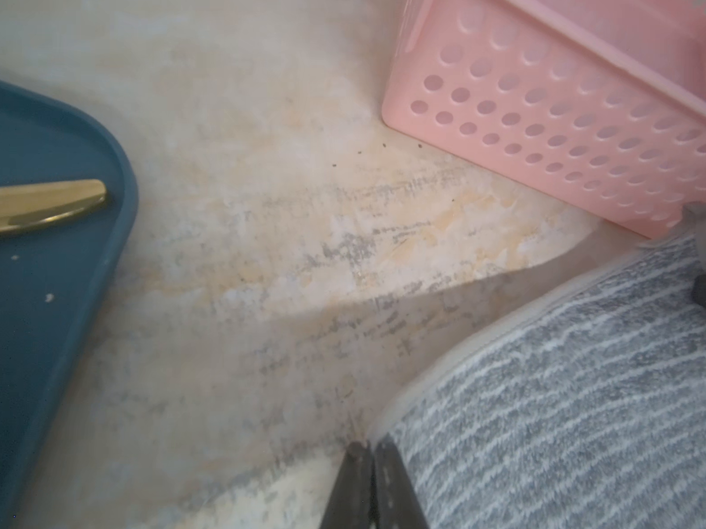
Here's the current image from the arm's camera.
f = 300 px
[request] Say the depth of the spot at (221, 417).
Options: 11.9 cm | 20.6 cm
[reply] 11.9 cm
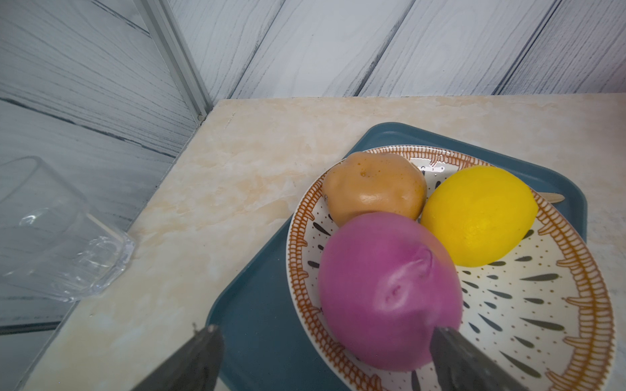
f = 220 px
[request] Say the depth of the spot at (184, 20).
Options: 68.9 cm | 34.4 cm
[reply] 34.4 cm
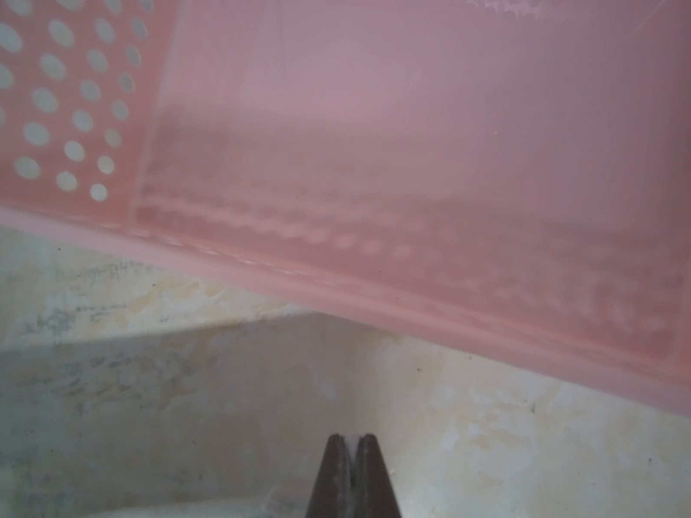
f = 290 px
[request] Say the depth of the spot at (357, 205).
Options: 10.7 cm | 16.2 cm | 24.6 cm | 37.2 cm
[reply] 16.2 cm
